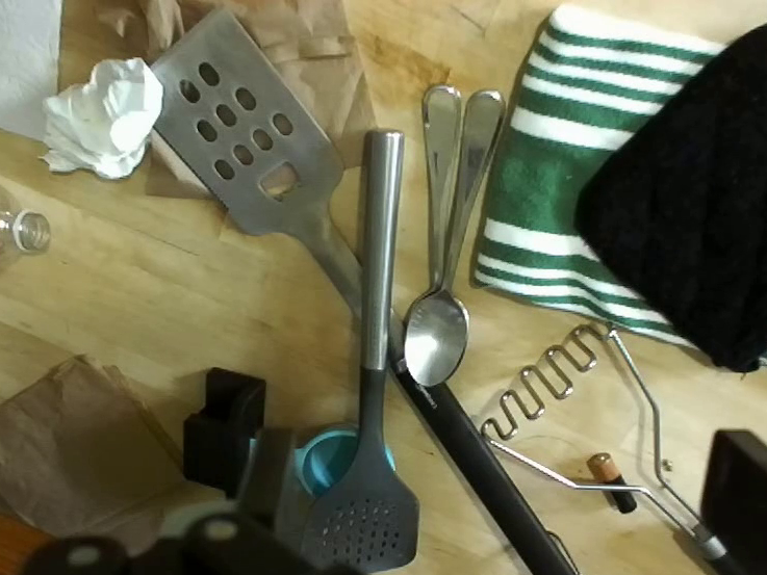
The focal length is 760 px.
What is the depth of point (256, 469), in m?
0.137
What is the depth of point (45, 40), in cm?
48.3
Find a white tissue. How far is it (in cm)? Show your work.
Pixel: (105, 110)
Opposite edges: (100, 176), (105, 60)
Size in the image = sqrt((105 - 100)^2 + (176 - 60)^2) = 116 px
True size ≈ 7.1 cm
Depth = focal length * true size / size in the image = 760 * 7.1 / 116 = 46.5 cm
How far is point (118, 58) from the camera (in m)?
0.483
